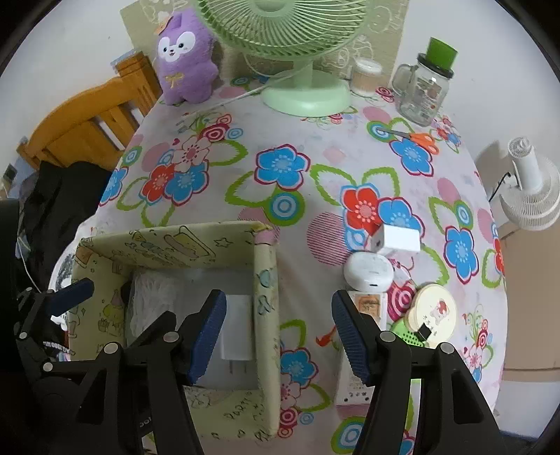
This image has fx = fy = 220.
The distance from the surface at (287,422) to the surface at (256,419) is 9.0 centimeters.
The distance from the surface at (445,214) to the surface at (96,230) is 55.0 centimeters.
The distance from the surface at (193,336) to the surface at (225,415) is 10.0 centimeters.
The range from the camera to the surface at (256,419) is 11.4 centimeters.
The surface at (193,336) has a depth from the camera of 7.4 centimeters.
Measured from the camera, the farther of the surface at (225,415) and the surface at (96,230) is the surface at (96,230).
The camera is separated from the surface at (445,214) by 24.5 centimeters.
